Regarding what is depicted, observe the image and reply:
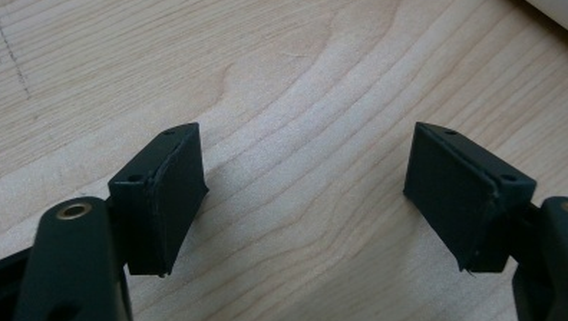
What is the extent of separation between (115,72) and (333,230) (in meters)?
0.10

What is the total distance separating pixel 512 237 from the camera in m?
0.07

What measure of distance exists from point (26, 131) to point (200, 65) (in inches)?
2.64

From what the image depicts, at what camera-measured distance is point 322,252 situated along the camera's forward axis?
0.316 ft

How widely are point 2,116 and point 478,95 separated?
18.1 cm

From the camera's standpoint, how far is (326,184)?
106 millimetres

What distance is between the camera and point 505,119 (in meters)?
0.12

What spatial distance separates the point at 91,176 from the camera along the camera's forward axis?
0.349ft

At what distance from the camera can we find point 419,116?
11.7cm

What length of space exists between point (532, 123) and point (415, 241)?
68 millimetres

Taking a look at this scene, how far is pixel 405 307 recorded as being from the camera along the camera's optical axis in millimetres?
90

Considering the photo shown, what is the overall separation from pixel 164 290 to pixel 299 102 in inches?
3.06

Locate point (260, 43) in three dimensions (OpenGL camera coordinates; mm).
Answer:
(-10, 49, -131)

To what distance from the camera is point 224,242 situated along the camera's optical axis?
3.84 inches

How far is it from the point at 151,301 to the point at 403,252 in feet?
0.25

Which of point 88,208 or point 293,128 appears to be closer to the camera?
point 88,208

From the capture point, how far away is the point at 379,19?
0.14 m

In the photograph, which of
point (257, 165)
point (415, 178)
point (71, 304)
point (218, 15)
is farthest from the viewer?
point (218, 15)

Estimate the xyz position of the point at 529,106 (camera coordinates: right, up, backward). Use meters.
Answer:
(0.096, 0.021, -0.119)

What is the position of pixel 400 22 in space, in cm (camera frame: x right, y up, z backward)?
(5.2, 6.1, -13.6)

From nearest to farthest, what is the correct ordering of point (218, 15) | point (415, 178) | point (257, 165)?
point (415, 178) < point (257, 165) < point (218, 15)

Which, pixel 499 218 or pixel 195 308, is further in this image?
pixel 195 308
